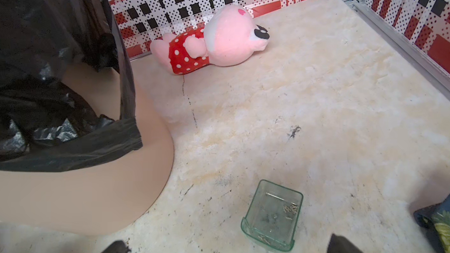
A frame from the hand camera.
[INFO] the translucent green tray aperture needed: 0.058 m.
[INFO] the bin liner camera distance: 0.110 m.
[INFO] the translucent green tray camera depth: 0.257 m.
